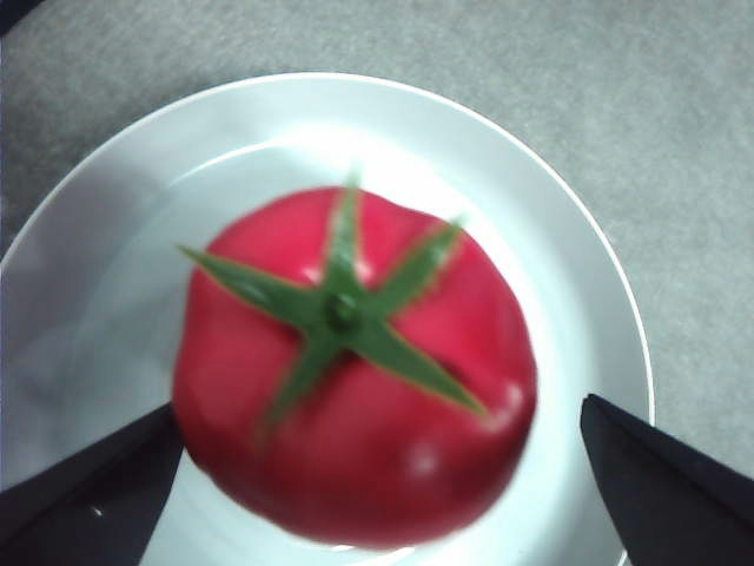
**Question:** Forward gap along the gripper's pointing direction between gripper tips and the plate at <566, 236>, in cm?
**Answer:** 6.5

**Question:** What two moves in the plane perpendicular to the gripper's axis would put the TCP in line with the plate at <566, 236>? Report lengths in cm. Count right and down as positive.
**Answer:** 5.8, -2.4

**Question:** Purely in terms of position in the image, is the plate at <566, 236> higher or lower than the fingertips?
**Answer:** higher

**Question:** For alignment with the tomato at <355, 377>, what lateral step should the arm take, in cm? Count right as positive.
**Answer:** -0.7

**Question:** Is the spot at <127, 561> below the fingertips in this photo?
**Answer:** yes

